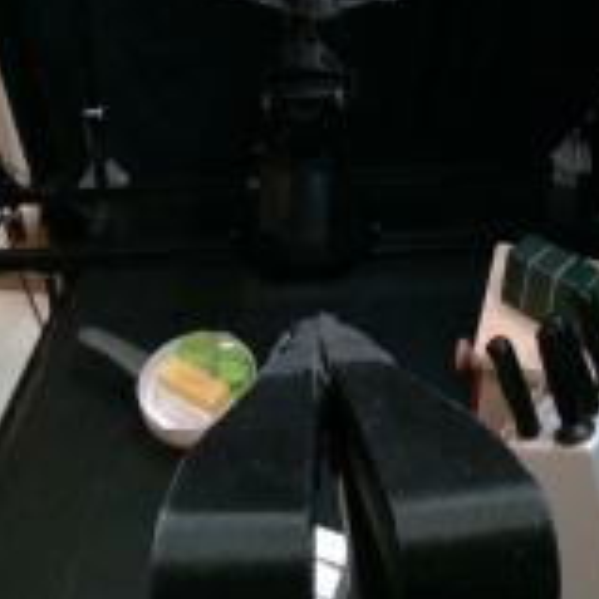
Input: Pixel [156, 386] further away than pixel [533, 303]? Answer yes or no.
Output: yes
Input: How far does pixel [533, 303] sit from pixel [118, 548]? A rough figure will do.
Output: 375 mm
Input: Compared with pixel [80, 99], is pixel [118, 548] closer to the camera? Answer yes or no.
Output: yes
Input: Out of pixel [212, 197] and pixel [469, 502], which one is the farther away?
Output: pixel [212, 197]
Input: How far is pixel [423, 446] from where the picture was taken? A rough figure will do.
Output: 87 mm
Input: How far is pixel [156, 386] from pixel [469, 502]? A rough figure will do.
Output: 542 mm
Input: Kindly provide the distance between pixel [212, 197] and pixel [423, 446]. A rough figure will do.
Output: 955 mm
